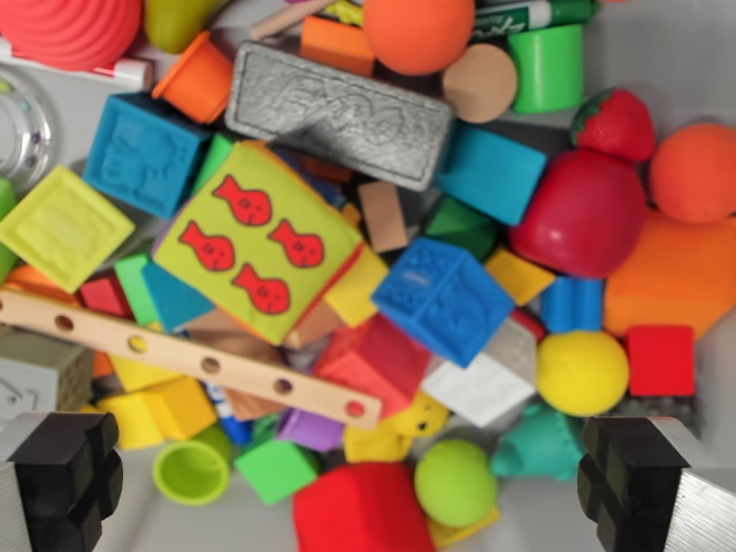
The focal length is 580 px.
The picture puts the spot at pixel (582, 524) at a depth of 41.9 cm.
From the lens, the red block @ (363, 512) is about 40.3 cm away.
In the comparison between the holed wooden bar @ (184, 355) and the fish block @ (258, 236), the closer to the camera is the fish block.
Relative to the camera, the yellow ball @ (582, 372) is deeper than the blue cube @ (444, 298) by 5.1 cm.
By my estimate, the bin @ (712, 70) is 37.0 cm from the camera.
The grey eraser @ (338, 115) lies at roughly 32.8 cm from the camera.
